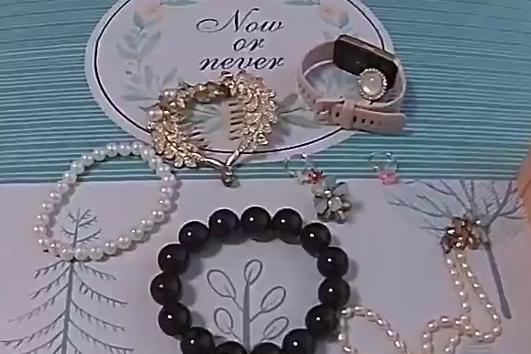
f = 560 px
The pink watch has a width of 7 cm.
